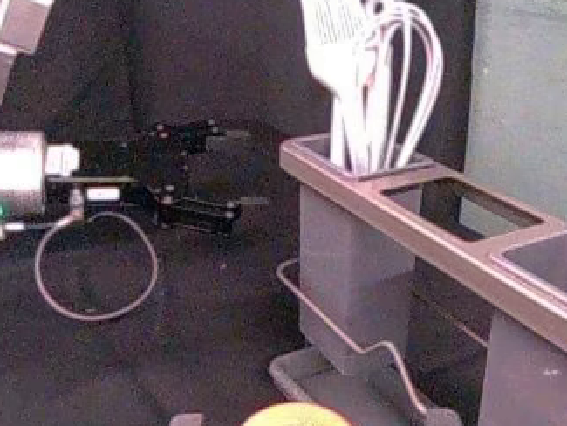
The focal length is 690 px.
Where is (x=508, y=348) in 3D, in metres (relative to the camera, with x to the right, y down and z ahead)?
(0.086, 0.052, 0.267)

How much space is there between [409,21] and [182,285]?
12.17 inches

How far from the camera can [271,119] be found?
1.023 meters

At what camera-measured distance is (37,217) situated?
0.475m

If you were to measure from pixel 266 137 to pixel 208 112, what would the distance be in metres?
0.117

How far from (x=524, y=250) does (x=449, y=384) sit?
0.201 m

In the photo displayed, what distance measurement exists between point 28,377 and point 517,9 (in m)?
0.782

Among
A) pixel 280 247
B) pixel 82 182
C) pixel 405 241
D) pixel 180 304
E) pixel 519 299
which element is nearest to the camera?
pixel 519 299

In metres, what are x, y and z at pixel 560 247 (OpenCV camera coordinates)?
(0.112, 0.014, 0.280)

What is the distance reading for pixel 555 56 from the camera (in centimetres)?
89.2

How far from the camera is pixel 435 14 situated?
0.973 meters

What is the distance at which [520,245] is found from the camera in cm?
27.1

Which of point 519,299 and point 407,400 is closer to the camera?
point 519,299

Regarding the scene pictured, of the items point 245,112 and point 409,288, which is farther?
point 245,112

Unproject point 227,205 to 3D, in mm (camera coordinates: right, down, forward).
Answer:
(-38, -6, 468)

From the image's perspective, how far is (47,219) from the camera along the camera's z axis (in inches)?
18.76

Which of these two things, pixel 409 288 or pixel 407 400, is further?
pixel 407 400

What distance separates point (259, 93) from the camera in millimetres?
1000

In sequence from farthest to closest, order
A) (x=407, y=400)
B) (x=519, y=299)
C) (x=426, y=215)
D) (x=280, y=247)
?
(x=280, y=247) → (x=407, y=400) → (x=426, y=215) → (x=519, y=299)

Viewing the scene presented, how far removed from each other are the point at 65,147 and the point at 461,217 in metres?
0.282

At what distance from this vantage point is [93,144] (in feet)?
1.620

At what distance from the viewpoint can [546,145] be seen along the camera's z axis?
36.91 inches

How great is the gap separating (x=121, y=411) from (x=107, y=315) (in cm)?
10.1
